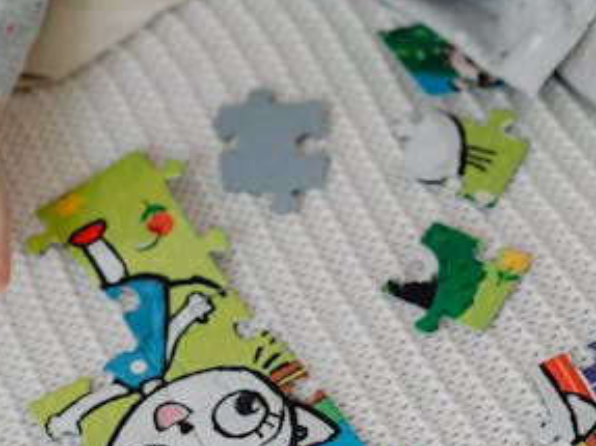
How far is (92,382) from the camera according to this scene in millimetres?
937

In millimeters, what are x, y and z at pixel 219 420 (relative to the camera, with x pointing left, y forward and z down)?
(47, 902, 117)

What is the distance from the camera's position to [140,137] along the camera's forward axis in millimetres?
1071

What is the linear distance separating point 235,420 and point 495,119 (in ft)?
0.93

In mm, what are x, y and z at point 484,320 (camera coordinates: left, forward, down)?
(-114, 930, 60)

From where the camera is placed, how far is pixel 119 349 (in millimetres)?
954

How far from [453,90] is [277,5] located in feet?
0.52

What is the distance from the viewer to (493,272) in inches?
37.5

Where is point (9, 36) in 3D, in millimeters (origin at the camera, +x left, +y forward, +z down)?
(192, 1035, -124)

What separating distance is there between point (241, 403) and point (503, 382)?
0.16 m

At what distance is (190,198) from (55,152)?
11 centimetres

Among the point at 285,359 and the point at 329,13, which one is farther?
the point at 329,13

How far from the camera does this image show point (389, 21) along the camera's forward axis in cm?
110

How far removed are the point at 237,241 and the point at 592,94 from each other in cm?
26

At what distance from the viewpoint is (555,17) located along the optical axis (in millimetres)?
1034

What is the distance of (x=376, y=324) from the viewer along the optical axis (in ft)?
3.10

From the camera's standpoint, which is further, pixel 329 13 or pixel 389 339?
pixel 329 13

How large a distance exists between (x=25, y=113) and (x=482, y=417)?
0.41 m

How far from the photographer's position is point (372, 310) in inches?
37.5

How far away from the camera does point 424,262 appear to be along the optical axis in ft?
3.18

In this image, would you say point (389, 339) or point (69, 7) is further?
point (69, 7)
